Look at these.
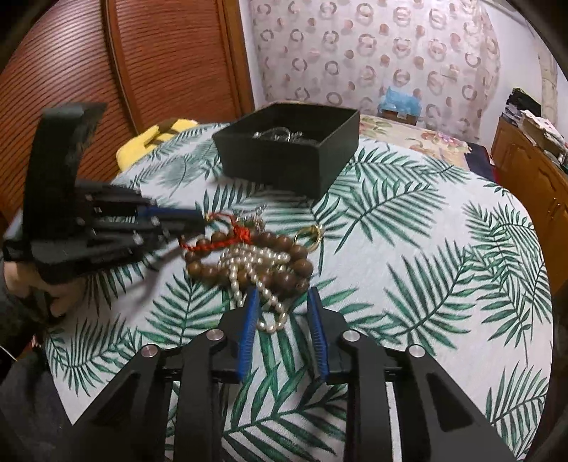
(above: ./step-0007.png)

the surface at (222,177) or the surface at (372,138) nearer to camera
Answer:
Going with the surface at (222,177).
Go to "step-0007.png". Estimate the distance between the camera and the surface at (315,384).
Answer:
103 millimeters from the camera.
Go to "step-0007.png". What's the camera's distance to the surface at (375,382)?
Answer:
Around 52 millimeters.
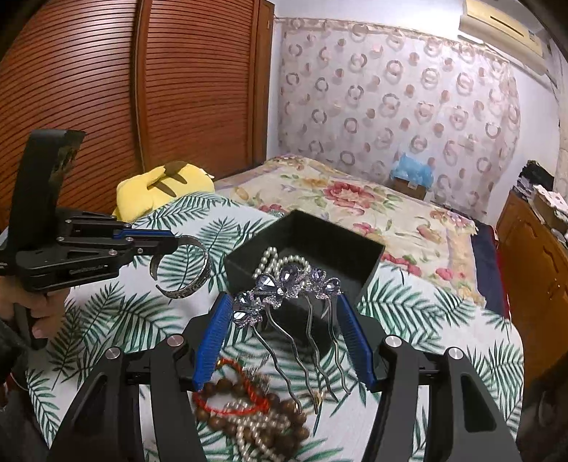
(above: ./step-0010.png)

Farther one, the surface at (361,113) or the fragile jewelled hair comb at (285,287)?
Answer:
The farther one is the surface at (361,113).
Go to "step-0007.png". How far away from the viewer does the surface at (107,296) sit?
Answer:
About 155 millimeters.
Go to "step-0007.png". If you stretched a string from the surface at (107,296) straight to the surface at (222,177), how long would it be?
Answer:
Close to 190 millimeters.
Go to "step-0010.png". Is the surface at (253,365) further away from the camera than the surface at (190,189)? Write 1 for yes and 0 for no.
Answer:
0
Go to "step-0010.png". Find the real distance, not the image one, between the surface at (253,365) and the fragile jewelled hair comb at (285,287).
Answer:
I'd say 112 millimeters.
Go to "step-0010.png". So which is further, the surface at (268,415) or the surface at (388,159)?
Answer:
Looks like the surface at (388,159).
